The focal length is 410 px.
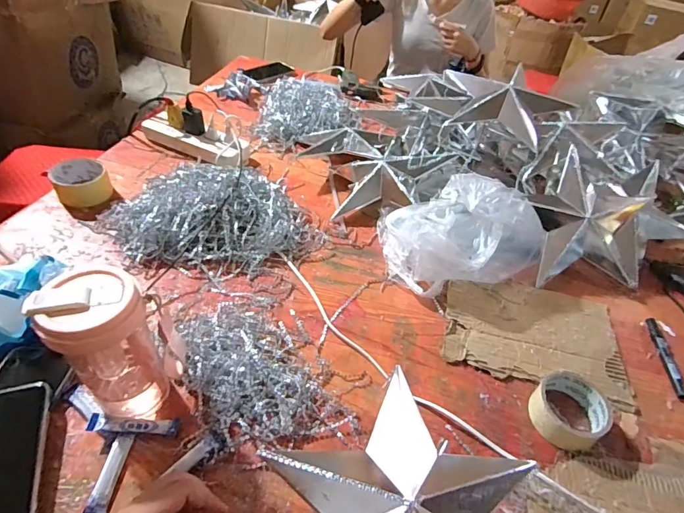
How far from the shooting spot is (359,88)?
113.4 centimetres

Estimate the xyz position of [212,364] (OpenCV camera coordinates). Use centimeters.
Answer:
(-15.3, 13.0, 50.3)

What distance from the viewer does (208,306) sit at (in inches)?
23.72

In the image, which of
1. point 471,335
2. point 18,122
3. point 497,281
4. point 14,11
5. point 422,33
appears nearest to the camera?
point 471,335

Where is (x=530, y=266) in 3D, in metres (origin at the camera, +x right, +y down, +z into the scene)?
(0.318, 0.017, 0.669)

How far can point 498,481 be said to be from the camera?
0.37 metres

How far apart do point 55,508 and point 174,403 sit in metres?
0.13

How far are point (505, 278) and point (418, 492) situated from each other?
413mm

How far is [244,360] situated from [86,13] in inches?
76.47

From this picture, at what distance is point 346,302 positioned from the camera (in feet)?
2.04

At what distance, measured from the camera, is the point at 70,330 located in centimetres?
36.2

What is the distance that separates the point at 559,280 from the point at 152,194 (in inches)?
27.82

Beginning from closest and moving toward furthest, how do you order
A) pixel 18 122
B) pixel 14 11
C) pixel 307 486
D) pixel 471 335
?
pixel 307 486 → pixel 471 335 → pixel 14 11 → pixel 18 122

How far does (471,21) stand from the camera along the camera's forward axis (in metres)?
1.20

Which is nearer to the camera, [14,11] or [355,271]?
[355,271]

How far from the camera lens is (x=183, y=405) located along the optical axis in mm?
493

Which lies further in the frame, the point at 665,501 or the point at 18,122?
the point at 18,122

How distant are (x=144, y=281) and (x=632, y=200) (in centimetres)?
82.2

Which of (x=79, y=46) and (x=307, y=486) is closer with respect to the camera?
(x=307, y=486)

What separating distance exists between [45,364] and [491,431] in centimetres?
53.3

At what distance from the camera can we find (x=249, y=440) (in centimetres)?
46.0

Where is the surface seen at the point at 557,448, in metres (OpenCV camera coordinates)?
(0.258, 0.230, 0.475)

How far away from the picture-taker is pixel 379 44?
57.34 inches
